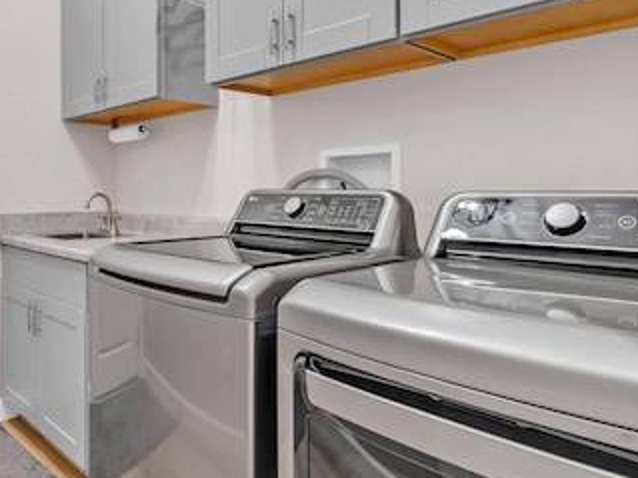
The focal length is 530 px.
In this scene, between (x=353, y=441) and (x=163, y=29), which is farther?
(x=163, y=29)

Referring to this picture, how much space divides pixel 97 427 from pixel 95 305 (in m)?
0.33

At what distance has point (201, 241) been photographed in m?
1.50

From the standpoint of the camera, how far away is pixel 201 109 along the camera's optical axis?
7.55ft

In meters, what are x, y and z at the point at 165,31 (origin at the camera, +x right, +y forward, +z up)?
(-0.63, 2.01, 0.84)

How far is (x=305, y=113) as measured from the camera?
193cm

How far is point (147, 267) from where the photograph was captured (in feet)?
3.71

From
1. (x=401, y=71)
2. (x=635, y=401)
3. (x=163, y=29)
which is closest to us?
(x=635, y=401)

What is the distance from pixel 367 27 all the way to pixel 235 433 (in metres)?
0.98

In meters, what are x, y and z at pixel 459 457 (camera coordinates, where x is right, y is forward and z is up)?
(0.17, 0.72, -0.27)

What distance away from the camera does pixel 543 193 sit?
1.19 meters

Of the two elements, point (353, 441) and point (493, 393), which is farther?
point (353, 441)

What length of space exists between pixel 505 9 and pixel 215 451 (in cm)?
105

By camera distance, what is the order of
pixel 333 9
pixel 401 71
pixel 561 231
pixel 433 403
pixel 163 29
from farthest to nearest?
pixel 163 29 → pixel 401 71 → pixel 333 9 → pixel 561 231 → pixel 433 403

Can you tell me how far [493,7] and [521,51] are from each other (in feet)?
1.17

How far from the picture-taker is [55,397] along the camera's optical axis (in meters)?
2.04

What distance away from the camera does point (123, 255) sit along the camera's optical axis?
4.03 feet

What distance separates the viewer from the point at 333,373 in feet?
2.83

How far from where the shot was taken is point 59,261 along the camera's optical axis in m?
1.98

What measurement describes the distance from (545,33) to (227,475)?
1.24 m

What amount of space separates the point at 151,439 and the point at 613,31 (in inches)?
55.6

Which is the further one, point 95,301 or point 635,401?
point 95,301

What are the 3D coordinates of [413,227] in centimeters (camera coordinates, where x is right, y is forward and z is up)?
(23, 140, 4)
